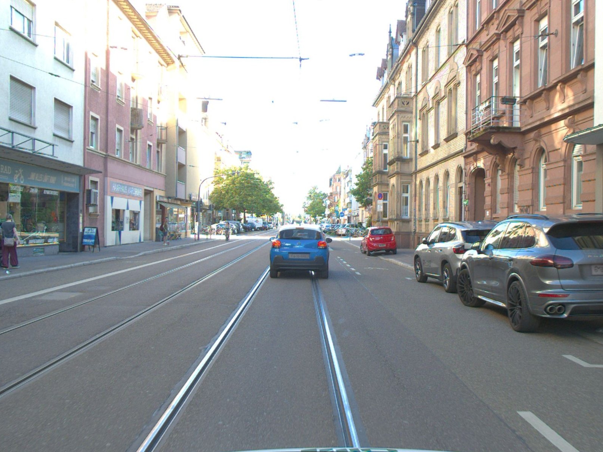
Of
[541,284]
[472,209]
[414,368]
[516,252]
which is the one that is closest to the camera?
[414,368]

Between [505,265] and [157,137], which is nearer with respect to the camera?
[505,265]

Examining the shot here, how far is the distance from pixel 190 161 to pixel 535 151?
40486mm

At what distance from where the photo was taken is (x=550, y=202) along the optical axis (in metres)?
17.3

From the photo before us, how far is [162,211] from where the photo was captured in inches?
1896

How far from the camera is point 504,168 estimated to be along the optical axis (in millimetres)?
21075

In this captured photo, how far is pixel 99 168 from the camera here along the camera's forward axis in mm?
33067

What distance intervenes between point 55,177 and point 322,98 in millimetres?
17031

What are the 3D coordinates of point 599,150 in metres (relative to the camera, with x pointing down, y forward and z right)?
(-1.71, 14.28, 7.08)

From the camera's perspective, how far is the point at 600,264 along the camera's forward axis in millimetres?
8235

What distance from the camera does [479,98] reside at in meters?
24.7

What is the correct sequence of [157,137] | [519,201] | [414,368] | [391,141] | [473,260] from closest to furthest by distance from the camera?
[414,368] < [473,260] < [519,201] < [391,141] < [157,137]

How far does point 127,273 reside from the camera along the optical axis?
18.6 meters

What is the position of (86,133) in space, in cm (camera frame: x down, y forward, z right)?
(-441, 3052, -1071)

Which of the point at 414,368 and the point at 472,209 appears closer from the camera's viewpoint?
the point at 414,368

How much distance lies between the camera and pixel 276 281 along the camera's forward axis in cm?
1647

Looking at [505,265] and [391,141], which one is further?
[391,141]

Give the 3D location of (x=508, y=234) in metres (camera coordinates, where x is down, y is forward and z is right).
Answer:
(0.14, 10.08, 3.46)

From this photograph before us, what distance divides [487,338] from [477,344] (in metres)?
0.64

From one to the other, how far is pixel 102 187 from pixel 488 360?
29.9 m

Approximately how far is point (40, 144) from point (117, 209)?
1151cm

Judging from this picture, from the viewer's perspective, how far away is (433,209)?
1292 inches

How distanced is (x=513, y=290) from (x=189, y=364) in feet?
17.3
